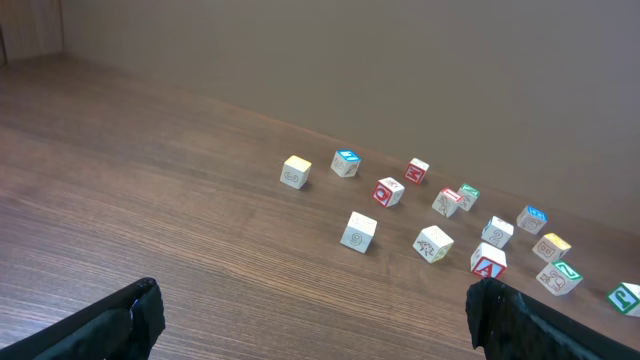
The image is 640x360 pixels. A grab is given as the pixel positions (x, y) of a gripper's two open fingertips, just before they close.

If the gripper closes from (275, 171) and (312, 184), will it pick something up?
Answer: Yes

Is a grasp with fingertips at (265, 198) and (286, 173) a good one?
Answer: No

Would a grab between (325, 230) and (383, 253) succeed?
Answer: Yes

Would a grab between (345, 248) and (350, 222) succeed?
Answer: Yes

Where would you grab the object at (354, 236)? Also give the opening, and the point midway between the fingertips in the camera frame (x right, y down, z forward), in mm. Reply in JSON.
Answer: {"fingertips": [[335, 228], [377, 247]], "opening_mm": 52, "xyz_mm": [41, 66, 375]}

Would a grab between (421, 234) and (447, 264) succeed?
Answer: Yes

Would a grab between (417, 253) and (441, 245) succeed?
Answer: Yes

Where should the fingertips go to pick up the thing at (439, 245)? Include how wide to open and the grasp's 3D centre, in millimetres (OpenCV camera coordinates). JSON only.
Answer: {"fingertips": [[416, 259], [456, 254]], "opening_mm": 66, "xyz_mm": [139, 91, 389]}

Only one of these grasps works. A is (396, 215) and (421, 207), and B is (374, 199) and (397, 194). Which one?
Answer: B

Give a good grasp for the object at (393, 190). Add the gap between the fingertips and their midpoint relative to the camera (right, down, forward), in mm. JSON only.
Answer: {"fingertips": [[368, 187], [403, 204]], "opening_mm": 56, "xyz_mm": [95, 22, 476]}

